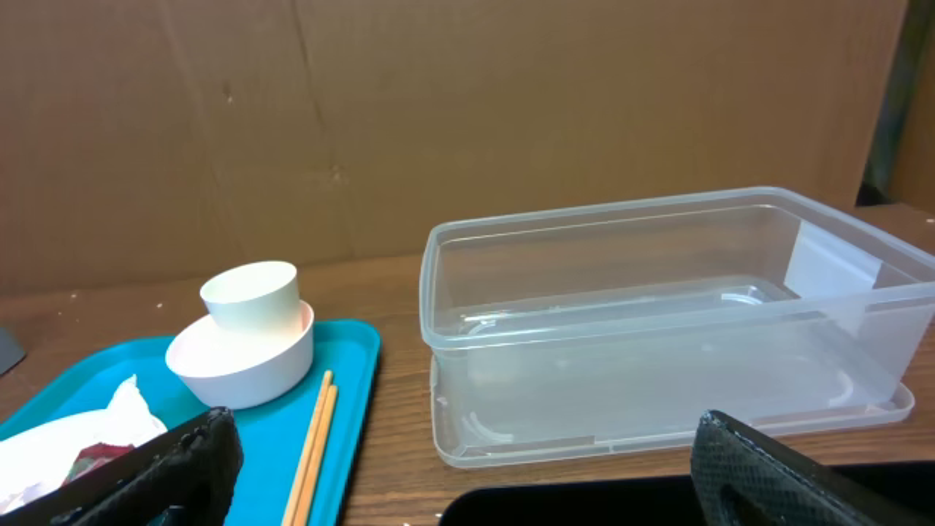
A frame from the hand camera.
After going 94 mm forward, am I still short of the teal tray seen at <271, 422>? Write 1 for yes and 0 for no.
1
What is the distance that the fingertips are from the small white cup seen at <252, 292>? [millimeters]
356 mm
am i left of the teal tray
Write 1 for yes and 0 for no.
0
